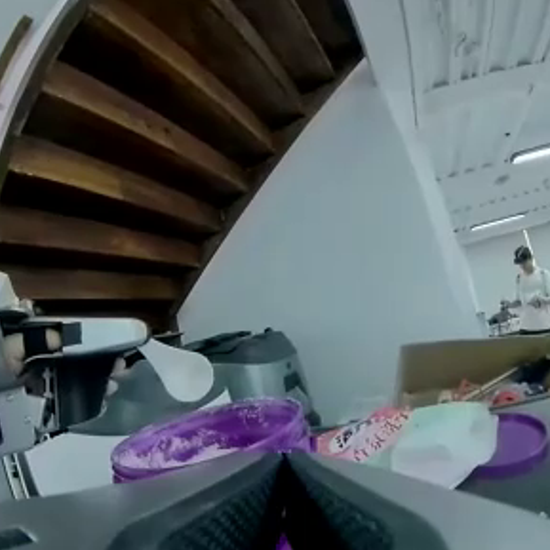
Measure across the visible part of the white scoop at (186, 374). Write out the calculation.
Physical span ≈ 6.1 cm
Opposite edges: (167, 345), (203, 399)
Span in the image = √((203 - 167)² + (399 - 345)²) = 65 px
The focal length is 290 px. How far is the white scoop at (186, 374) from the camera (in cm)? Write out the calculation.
Distance = focal length × physical span / span in the image = 290 × 6.1 / 65 = 27.2 cm
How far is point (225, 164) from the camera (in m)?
1.431
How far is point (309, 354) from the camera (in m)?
1.578
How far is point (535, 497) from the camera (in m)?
0.217
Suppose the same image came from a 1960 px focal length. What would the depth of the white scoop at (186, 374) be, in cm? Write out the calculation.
Distance = focal length × physical span / span in the image = 1960 × 6.1 / 65 = 183.9 cm
